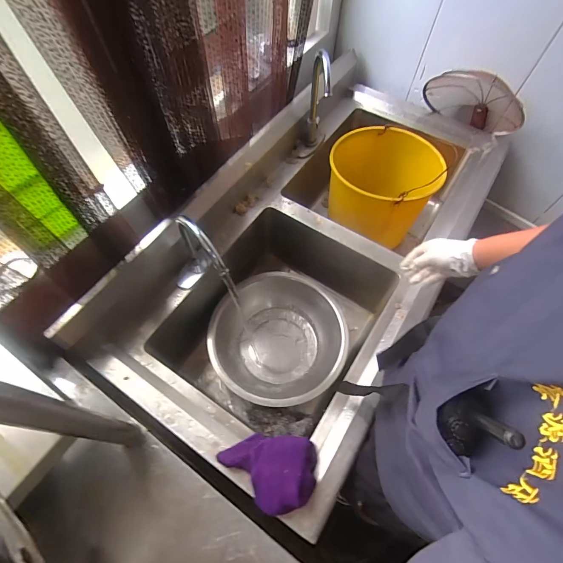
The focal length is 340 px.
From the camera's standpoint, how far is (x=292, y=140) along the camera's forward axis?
1.03m

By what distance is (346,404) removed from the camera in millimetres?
692

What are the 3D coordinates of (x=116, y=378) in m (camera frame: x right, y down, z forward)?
(-0.340, 0.199, 0.700)

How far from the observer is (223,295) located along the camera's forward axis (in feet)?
2.98

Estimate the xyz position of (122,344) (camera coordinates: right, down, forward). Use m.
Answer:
(-0.359, 0.142, 0.768)

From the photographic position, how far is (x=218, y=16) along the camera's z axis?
58.8 cm

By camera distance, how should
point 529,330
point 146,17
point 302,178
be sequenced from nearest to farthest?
1. point 529,330
2. point 146,17
3. point 302,178

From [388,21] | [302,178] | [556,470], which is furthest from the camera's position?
[388,21]

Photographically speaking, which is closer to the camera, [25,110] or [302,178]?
[25,110]

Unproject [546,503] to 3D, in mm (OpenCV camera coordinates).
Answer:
(150, 126, 193)

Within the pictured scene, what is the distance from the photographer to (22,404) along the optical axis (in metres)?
0.34

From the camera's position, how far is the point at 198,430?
0.66m

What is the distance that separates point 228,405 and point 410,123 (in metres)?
1.05

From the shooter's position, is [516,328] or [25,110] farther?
[25,110]

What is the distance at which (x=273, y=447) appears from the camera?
605 millimetres

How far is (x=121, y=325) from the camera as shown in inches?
29.88

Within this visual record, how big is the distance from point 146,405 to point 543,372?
2.153 ft

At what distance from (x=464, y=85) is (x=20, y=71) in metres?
1.12

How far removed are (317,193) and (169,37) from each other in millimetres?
754

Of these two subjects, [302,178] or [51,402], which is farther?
[302,178]

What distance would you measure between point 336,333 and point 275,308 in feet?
0.70

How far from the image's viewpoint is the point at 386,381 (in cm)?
58.7

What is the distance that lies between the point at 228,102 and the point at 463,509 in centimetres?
95.8
